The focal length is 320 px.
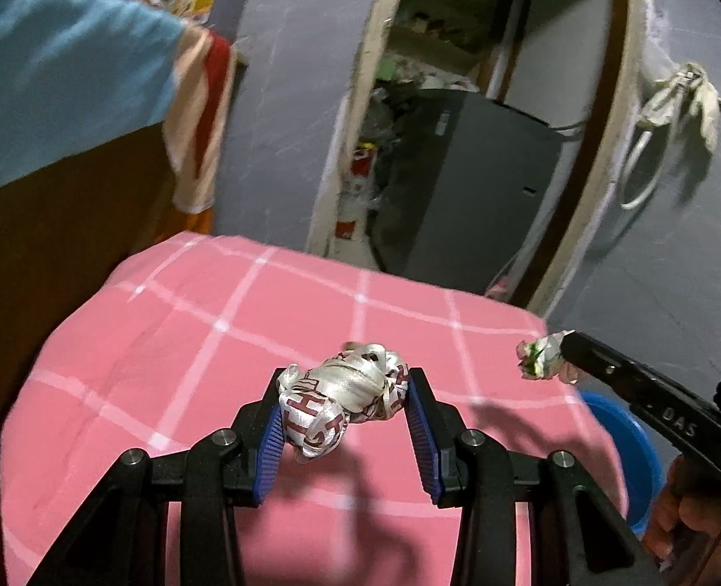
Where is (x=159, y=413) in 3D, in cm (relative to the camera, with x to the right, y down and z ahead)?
(-11.1, 6.7, 14.2)

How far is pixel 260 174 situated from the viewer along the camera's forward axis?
0.599m

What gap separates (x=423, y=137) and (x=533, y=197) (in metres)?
0.491

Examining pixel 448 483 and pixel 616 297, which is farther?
pixel 616 297

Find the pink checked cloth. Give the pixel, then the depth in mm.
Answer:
[189, 361], 180 mm

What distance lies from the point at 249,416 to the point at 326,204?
24.48 inches

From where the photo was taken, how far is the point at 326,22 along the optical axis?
437 millimetres

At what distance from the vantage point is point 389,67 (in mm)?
1385

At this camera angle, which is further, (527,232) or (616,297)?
(527,232)

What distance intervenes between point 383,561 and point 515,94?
1.890 m

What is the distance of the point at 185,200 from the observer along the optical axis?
0.411 metres

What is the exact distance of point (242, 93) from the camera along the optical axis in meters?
0.497

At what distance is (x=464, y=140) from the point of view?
0.919 m

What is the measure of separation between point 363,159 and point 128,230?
1.351 meters

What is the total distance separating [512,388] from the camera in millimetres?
260

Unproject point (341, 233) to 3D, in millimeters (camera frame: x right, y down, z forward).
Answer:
(-98, -302, 1611)

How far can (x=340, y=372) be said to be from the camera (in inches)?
3.86

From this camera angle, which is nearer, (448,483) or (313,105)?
(448,483)
